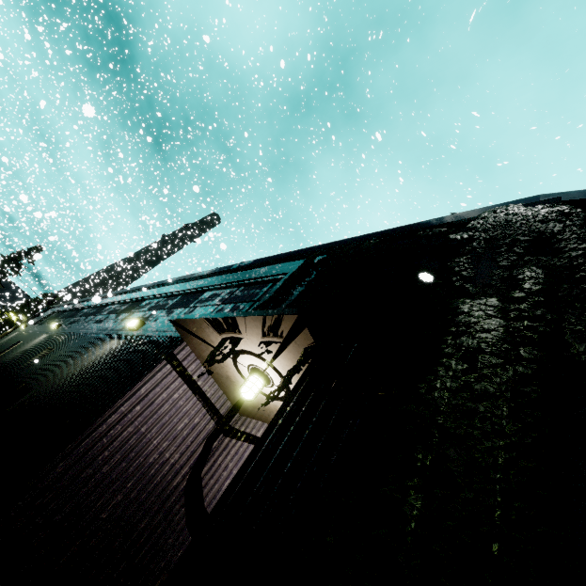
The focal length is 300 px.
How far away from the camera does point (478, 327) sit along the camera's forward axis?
217 centimetres

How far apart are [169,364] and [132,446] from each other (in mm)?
1300

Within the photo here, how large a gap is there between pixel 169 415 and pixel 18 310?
58.5 m

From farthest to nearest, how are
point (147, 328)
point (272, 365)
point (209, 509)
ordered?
point (147, 328) → point (209, 509) → point (272, 365)

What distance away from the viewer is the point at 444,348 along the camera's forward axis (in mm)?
2184

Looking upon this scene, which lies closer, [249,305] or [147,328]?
[249,305]

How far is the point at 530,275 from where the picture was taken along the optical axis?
2.44 meters

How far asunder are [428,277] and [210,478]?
16.1ft

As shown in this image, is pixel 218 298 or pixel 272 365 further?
pixel 218 298

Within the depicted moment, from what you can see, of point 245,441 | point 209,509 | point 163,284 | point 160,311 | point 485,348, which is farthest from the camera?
point 163,284

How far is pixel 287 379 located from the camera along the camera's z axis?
3.14 meters

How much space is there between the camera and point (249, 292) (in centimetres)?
658

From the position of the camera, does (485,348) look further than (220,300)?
No

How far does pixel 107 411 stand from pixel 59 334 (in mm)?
9806

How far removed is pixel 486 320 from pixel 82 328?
12414mm

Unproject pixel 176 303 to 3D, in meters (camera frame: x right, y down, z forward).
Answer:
(-3.31, 0.29, 8.54)

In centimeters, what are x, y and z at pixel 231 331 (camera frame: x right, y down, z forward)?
(-87, 55, 427)

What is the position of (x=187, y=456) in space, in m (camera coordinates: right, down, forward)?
(-1.85, 2.87, 5.30)

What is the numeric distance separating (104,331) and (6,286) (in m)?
65.4

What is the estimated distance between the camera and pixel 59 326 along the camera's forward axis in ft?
44.2

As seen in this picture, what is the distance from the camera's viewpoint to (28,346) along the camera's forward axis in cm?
1267

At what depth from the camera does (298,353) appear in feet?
12.1

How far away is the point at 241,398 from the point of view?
5.59 metres
